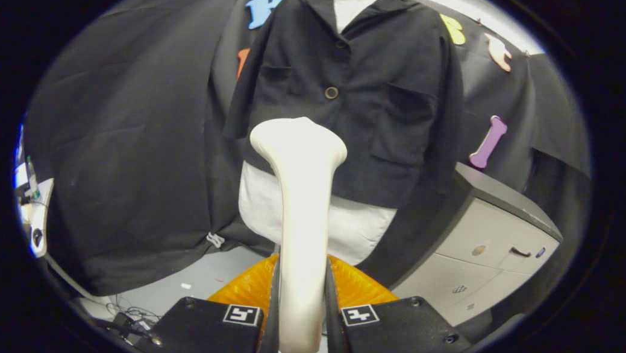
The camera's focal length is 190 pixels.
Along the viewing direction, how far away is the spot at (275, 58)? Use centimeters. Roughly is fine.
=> 32 cm
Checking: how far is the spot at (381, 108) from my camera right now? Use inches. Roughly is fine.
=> 12 in
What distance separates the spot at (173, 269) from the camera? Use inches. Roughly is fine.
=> 34 in
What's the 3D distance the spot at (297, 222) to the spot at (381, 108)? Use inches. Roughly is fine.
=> 11 in
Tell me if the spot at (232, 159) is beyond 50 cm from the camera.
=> yes
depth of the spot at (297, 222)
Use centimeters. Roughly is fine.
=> 13 cm
